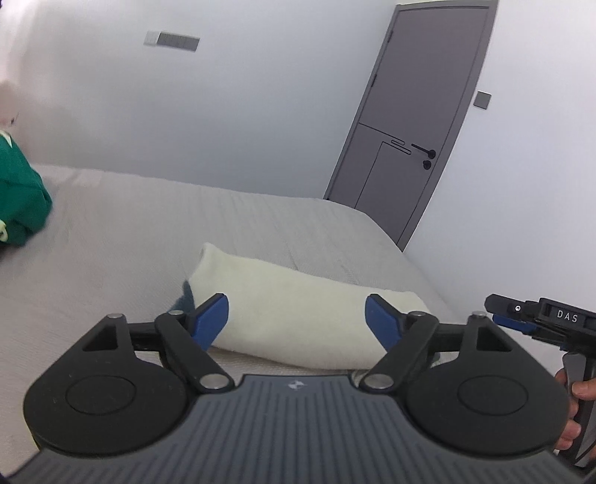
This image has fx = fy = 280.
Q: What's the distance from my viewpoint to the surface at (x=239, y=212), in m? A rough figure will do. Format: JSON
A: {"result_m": 0.8}
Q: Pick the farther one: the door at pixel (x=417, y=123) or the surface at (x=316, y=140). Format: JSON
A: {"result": "surface at (x=316, y=140)"}
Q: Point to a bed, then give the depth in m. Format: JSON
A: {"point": [130, 230], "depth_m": 0.6}
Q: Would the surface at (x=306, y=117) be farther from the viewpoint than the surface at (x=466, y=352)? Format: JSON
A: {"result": true}
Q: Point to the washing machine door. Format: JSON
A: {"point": null}
